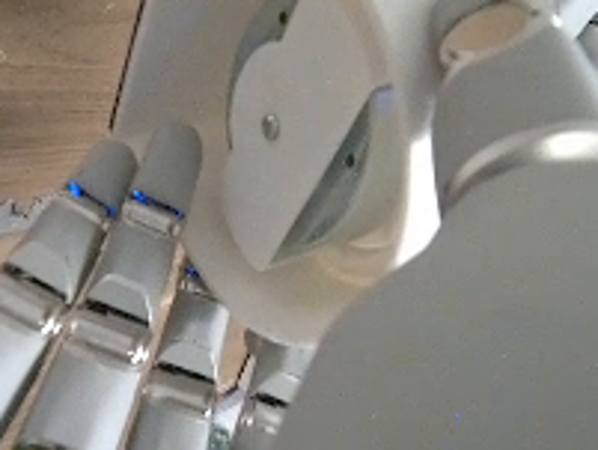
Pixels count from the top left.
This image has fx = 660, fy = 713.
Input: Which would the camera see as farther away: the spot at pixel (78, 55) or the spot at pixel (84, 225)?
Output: The spot at pixel (78, 55) is the farther one.
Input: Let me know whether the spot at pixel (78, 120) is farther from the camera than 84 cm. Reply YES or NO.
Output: NO.
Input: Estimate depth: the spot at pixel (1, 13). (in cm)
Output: Close to 29.9 cm.
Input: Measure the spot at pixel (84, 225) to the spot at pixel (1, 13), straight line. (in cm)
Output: I'd say 20.4 cm.
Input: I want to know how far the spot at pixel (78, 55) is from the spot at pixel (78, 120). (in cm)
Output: roughly 3.5 cm
